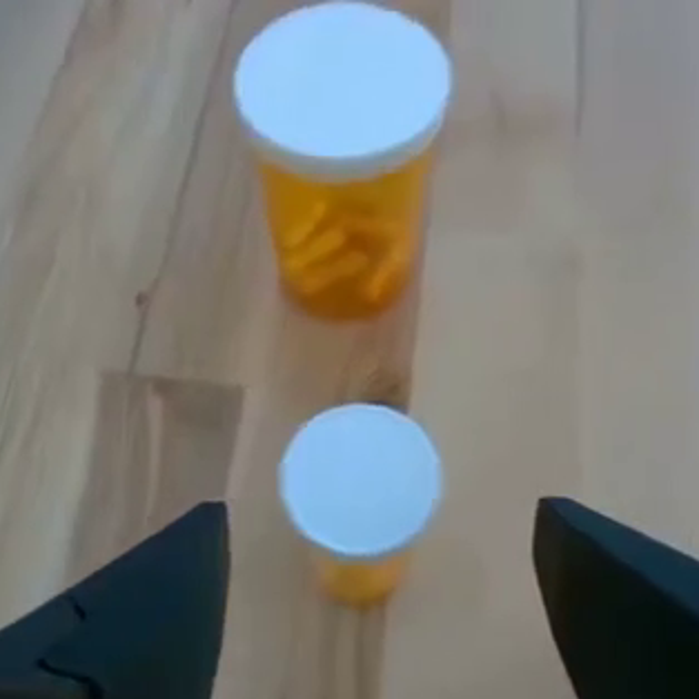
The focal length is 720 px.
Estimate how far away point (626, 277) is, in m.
0.21
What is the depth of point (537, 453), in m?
0.19
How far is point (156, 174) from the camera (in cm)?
23.0
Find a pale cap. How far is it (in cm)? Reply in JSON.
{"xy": [359, 499], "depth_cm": 12.0}
